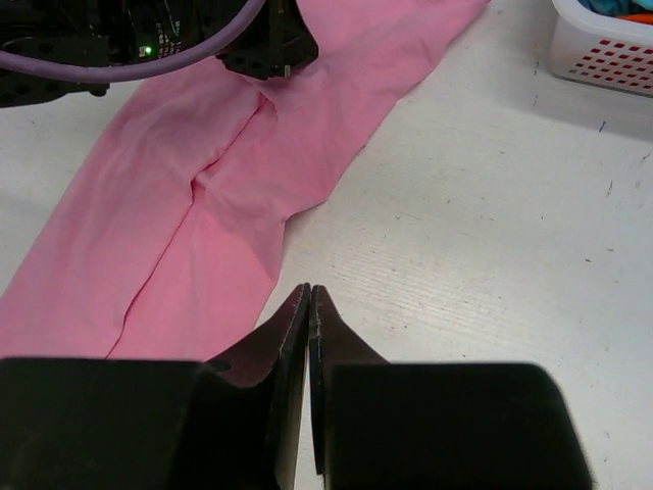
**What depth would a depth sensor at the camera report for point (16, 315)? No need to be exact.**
approximately 15 in

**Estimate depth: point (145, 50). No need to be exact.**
approximately 9 in

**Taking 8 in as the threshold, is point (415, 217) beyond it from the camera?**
yes

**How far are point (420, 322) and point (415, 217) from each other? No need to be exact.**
approximately 4 in

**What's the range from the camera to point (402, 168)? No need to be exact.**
approximately 15 in

